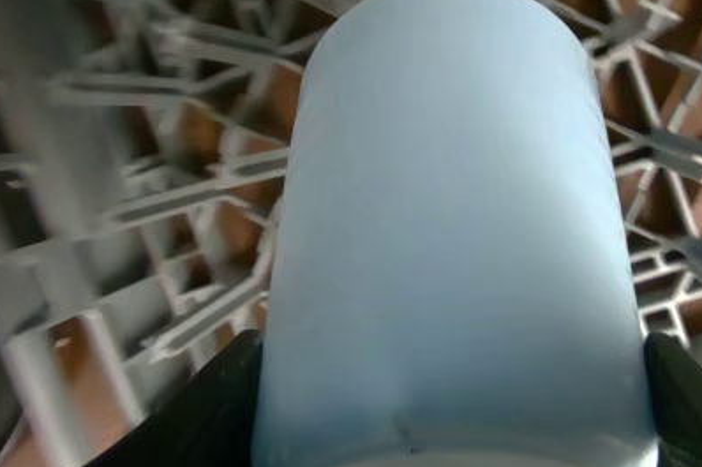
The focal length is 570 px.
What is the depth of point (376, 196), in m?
0.08
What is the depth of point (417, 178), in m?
0.08
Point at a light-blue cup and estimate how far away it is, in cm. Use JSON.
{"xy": [454, 365], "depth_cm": 6.5}
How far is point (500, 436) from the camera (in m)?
0.06
